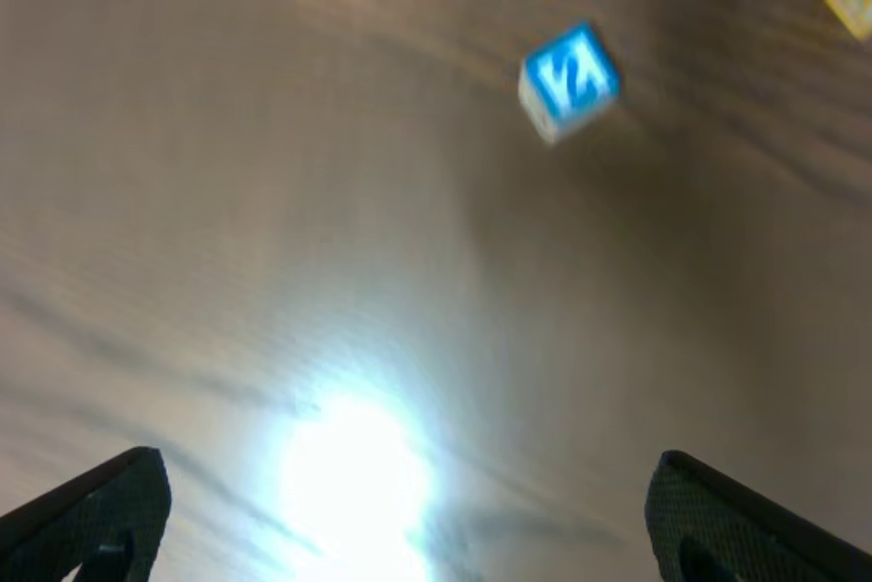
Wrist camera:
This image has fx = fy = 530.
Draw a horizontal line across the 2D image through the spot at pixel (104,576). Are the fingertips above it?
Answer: yes
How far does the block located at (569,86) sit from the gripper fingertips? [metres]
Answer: roughly 0.178 metres
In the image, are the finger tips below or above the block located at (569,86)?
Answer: below
